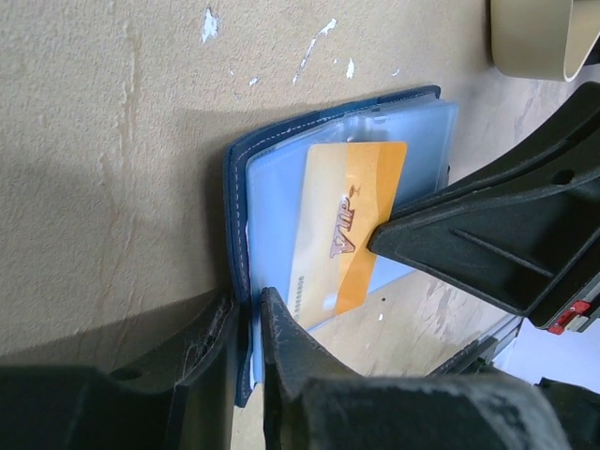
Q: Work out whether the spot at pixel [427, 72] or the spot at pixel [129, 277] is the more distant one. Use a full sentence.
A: As for the spot at pixel [427, 72] and the spot at pixel [129, 277], the farther away is the spot at pixel [427, 72].
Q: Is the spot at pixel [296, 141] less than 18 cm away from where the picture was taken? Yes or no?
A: Yes
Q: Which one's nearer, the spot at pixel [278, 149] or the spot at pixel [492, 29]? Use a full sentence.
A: For the spot at pixel [278, 149] versus the spot at pixel [492, 29], closer to the camera is the spot at pixel [278, 149].
